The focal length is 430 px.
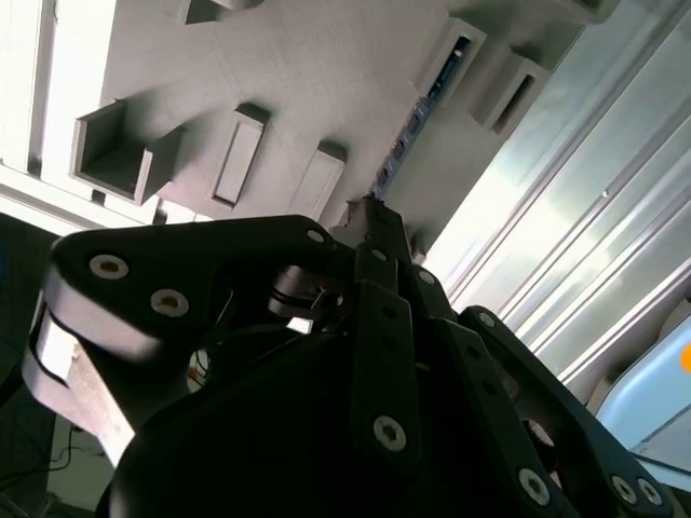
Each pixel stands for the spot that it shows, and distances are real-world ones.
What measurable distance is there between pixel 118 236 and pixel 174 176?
0.18 meters

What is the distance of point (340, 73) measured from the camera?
0.712 feet

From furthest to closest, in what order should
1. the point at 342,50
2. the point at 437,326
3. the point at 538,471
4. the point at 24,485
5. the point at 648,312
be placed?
the point at 24,485 > the point at 648,312 > the point at 342,50 > the point at 437,326 > the point at 538,471

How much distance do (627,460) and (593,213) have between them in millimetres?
201

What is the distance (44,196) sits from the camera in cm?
27.2

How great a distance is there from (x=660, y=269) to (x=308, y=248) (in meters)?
0.27

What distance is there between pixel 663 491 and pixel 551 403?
2.5 cm

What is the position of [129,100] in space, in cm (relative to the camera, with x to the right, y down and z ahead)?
(-11.7, -8.4, 23.0)

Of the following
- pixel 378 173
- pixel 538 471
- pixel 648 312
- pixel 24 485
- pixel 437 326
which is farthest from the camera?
pixel 24 485

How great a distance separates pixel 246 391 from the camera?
71 mm

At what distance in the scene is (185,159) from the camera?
9.66 inches

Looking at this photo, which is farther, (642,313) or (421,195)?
(642,313)

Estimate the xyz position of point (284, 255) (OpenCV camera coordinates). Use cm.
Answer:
(-1.5, 0.0, 10.6)

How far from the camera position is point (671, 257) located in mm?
269

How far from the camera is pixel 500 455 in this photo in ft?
0.23

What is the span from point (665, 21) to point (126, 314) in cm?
26.2

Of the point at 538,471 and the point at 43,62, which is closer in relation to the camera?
the point at 538,471

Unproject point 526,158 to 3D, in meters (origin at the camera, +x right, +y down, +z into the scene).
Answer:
(0.103, -0.055, 0.241)

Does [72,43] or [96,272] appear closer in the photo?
[96,272]

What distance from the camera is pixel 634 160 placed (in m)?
0.24

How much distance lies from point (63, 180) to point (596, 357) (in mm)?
387

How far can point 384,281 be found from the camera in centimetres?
11.4

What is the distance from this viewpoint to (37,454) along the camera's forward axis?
1.68 metres
